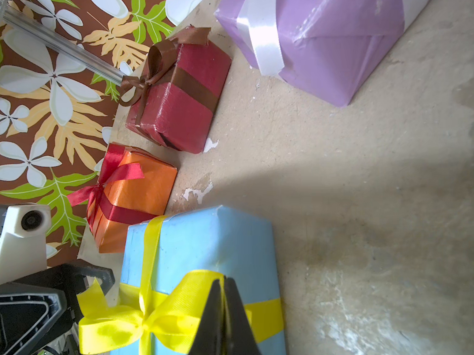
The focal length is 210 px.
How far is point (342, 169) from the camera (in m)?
0.16
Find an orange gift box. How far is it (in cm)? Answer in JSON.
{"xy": [128, 198], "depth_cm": 28.5}
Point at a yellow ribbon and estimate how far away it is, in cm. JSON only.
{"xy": [125, 318], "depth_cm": 15.1}
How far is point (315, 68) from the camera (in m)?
0.14
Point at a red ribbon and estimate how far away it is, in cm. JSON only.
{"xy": [113, 172], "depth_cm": 29.7}
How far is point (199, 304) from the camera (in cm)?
11.5
